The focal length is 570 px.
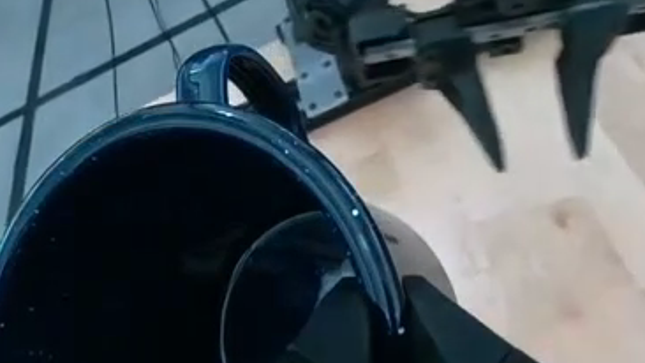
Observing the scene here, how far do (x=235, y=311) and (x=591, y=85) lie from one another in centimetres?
23.9

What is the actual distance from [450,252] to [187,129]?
0.42 metres

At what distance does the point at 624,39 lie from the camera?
557mm

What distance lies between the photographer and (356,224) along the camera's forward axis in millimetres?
99

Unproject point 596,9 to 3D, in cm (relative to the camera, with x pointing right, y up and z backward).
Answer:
(14.4, 9.0, -29.9)

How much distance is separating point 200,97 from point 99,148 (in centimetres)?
2.4

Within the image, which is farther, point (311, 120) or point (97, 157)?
point (311, 120)

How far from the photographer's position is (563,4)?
309 mm

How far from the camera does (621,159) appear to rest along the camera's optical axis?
491 mm

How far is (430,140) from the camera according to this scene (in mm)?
582

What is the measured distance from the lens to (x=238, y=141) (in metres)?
0.12

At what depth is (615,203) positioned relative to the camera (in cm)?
47.0

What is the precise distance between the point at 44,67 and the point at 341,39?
2.64 meters

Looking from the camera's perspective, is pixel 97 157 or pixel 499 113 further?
pixel 499 113

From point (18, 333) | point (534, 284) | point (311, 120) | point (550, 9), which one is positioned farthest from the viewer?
point (311, 120)

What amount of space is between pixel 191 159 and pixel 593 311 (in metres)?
0.40

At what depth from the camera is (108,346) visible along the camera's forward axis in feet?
0.46

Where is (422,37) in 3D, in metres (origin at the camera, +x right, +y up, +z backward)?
(0.054, 0.078, -0.314)

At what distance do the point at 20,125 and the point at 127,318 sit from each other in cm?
278.4

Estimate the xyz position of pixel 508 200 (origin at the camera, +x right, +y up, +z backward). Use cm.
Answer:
(16.8, -1.7, -51.1)

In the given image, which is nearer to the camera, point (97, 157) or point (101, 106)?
point (97, 157)

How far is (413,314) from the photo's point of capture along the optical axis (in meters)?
0.09

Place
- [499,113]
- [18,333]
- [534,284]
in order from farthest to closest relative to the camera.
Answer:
[499,113], [534,284], [18,333]
